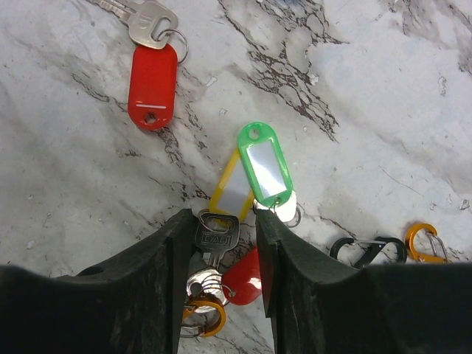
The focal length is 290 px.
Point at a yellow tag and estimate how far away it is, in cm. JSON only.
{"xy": [233, 197], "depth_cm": 16.0}
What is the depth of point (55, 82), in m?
0.143
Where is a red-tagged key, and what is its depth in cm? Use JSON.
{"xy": [151, 99], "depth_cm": 14.2}
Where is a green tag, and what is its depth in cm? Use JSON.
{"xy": [264, 164], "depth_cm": 15.9}
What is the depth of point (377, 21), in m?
0.173
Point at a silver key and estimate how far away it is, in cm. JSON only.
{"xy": [141, 18], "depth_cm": 14.7}
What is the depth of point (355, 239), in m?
0.175
